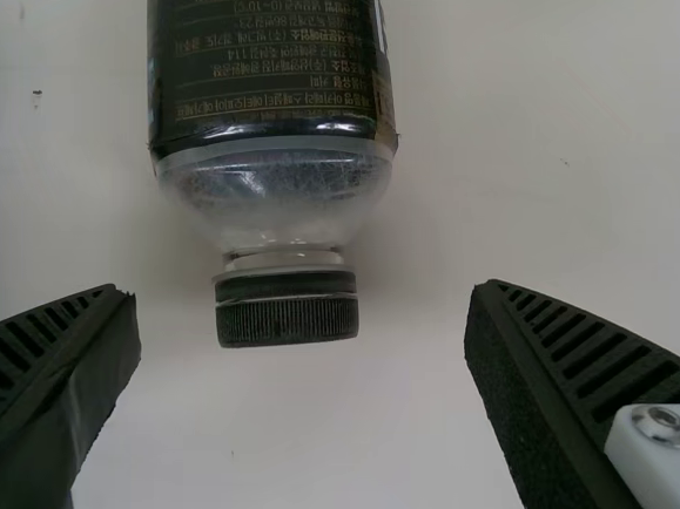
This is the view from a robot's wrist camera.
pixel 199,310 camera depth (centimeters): 16.3
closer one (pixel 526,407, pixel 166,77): pixel 526,407
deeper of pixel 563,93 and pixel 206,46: pixel 563,93
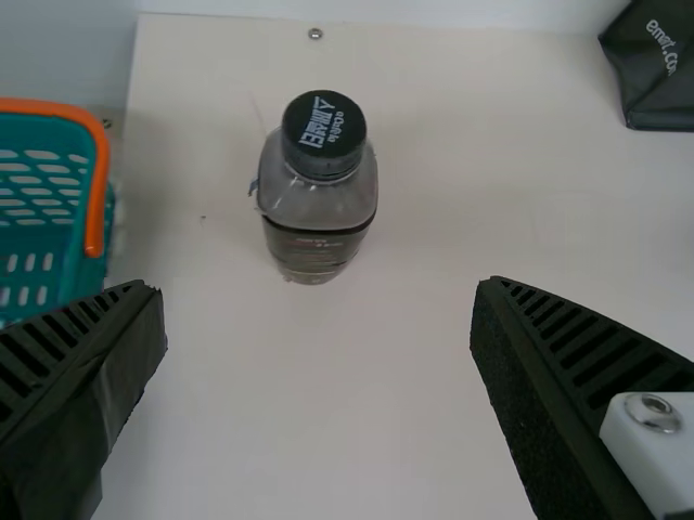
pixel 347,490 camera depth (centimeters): 29.0
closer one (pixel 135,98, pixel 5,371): pixel 5,371
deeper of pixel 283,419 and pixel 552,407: pixel 283,419
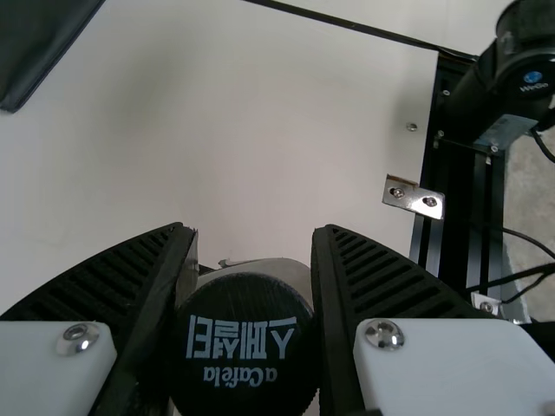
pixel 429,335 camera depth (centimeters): 6.7
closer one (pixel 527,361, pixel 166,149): pixel 527,361
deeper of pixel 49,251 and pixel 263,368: pixel 49,251
